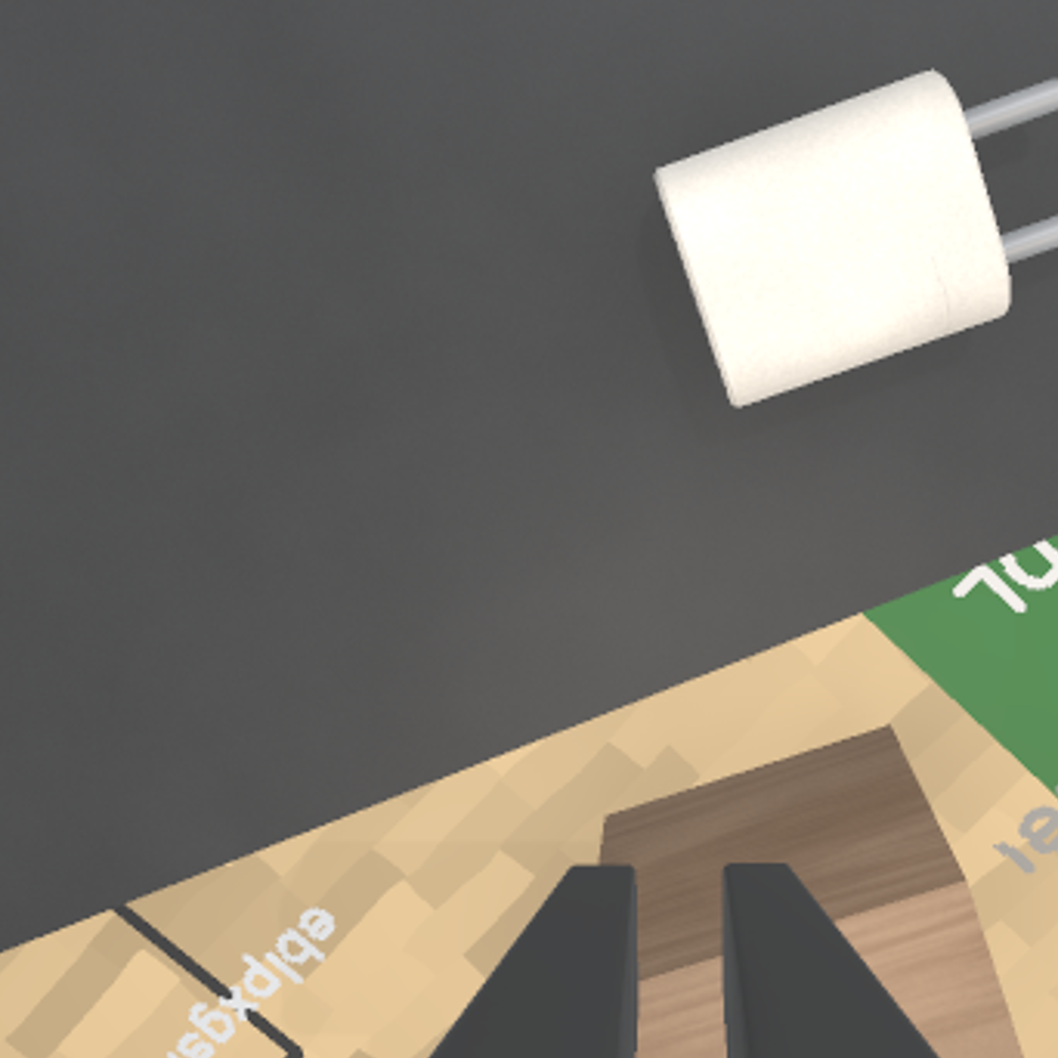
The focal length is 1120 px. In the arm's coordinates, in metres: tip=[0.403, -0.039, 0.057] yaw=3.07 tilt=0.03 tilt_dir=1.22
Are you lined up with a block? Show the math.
Block: pixel (877, 898)
Where the gripper would land: (679, 676)
Error right in the picture ≈ 0.025 m
Error up in the picture ≈ -0.013 m
Picture right, in the arm's axes = (cos(yaw), sin(yaw)) = (cos(3.07), sin(3.07)) = (-0.997, 0.072)
Picture up, in the arm's axes = (-sin(yaw), cos(yaw)) = (-0.072, -0.997)
Move = error right · picture right + error up · picture up = 0.025 · (-0.997, 0.072) + (-0.013) · (-0.072, -0.997) = (-0.024, 0.015) m
Goal = tip + move = (0.403, -0.039) + (-0.024, 0.015) = (0.379, -0.024) m
Distance to move = √((-0.024)² + 0.015²) = 0.028 m
Lined up (within 0.02 m)? 0.028 ≥ 0.02, so no
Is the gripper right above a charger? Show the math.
Charger: pixel (852, 233)
Where the gripper would land: (679, 676)
Error right in the picture ≈ 0.025 m
Error up in the picture ≈ 0.072 m
Picture right, in the arm's axes = (cos(yaw), sin(yaw)) = (cos(3.07), sin(3.07)) = (-0.997, 0.072)
Picture up, in the arm's axes = (-sin(yaw), cos(yaw)) = (-0.072, -0.997)
Move = error right · picture right + error up · picture up = 0.025 · (-0.997, 0.072) + 0.072 · (-0.072, -0.997) = (-0.030, -0.070) m
Goal = tip + move = (0.403, -0.039) + (-0.030, -0.070) = (0.373, -0.109) m
Distance to move = √((-0.030)² + (-0.070)²) = 0.076 m
Lined up (within 0.02 m)? 0.076 ≥ 0.02, so no
